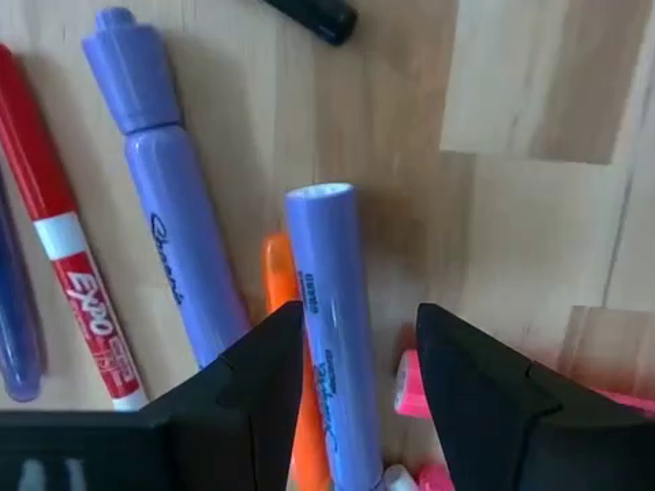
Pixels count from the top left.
Prompt: Compared with the red Expo marker at <52, 240>, which side edge of the frame is the orange marker at <280, 273> farther from, right or left?
Response: left

Prompt: If the red Expo marker at <52, 240> is the target, is a rightward correction in the camera view the wrong move?
Response: yes

Prompt: Which of the purple highlighter at <339, 326> or the red Expo marker at <52, 240> sits with a smaller gap to the image's lower border?
Response: the purple highlighter

